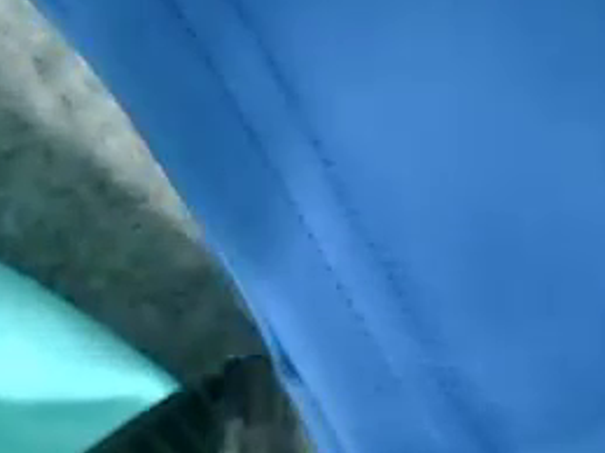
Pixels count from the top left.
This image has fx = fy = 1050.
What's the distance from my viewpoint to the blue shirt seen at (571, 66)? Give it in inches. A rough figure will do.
Approx. 5 inches.
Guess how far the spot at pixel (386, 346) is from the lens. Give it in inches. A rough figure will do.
Approx. 5 inches.
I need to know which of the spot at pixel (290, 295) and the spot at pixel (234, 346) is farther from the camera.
The spot at pixel (234, 346).
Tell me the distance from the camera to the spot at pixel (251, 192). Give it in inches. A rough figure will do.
Approx. 5 inches.
